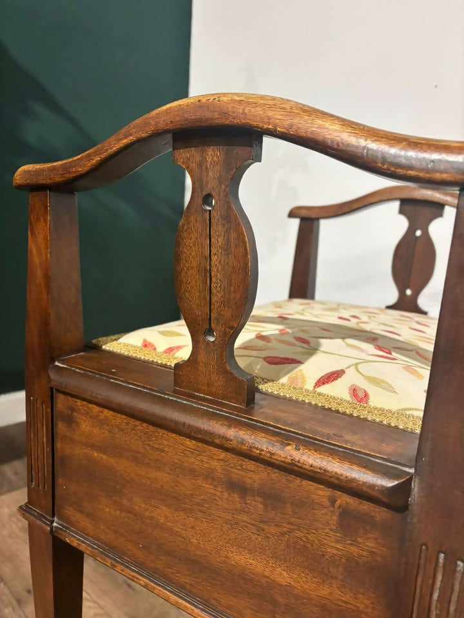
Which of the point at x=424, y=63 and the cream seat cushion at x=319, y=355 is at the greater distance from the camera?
the point at x=424, y=63

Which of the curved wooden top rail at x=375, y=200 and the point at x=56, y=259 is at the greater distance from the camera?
the curved wooden top rail at x=375, y=200

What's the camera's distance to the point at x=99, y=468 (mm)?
roughly 637 millimeters

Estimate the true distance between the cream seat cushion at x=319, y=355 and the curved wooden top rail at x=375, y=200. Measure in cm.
roughly 52.9 centimeters

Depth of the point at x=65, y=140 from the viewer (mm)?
roughly 1376 millimeters

